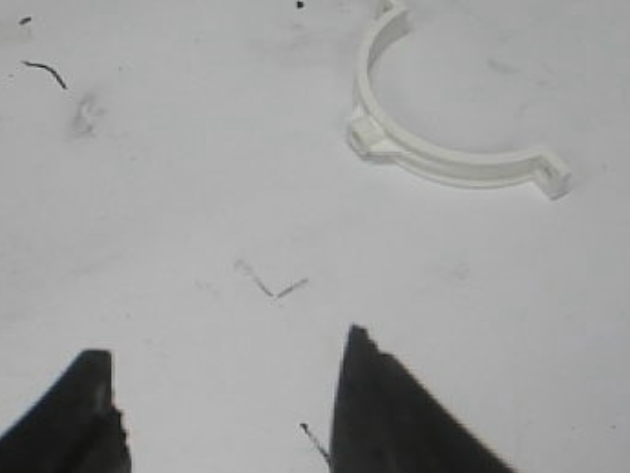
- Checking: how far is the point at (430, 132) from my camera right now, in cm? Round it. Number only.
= 47
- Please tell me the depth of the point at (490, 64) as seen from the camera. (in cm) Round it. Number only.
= 50
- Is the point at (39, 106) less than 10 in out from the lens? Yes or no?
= No
